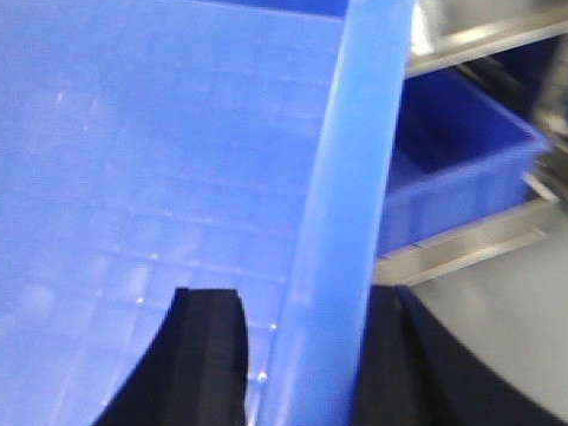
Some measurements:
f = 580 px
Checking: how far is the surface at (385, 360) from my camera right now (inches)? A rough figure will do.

4 in.

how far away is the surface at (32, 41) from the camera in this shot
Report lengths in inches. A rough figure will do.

Maybe 13 in.

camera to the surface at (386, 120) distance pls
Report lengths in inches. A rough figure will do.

Approximately 6 in.

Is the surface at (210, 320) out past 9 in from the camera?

Nope

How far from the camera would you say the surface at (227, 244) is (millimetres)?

Around 279 mm.

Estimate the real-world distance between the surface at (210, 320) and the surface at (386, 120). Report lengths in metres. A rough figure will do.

My estimate is 0.07 m.

